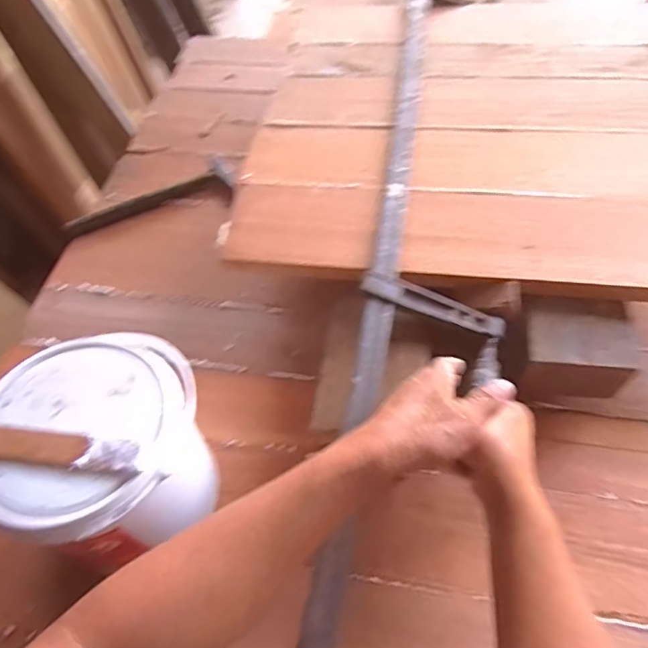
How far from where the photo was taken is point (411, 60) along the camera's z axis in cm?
83.3

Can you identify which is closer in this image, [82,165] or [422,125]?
[422,125]

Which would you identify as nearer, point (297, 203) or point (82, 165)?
point (297, 203)

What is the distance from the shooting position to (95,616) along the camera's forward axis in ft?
1.066

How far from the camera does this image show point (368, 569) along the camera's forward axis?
54.2 cm

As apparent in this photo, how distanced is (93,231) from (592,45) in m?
0.878

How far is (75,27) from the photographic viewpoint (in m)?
1.991

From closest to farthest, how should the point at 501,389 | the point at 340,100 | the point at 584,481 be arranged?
the point at 501,389, the point at 584,481, the point at 340,100

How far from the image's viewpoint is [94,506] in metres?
0.395

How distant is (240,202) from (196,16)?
214.7 centimetres

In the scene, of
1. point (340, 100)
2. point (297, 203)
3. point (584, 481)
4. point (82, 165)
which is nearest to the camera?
point (584, 481)

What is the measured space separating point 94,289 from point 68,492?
17.62 inches

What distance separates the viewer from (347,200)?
69.2 centimetres

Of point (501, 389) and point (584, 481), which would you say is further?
point (584, 481)

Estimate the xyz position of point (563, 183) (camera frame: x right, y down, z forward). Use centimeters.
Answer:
(31.3, -18.4, 68.2)

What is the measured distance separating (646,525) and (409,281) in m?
0.365

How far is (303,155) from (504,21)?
471 millimetres

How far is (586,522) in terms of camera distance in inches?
22.45

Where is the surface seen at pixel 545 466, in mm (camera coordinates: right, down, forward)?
(262, 168, 617)

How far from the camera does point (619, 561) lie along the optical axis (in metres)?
0.541

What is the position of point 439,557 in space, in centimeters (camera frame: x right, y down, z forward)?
(12.2, 24.8, 55.1)

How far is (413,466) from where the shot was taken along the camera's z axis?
0.392 m

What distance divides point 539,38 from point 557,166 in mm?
324
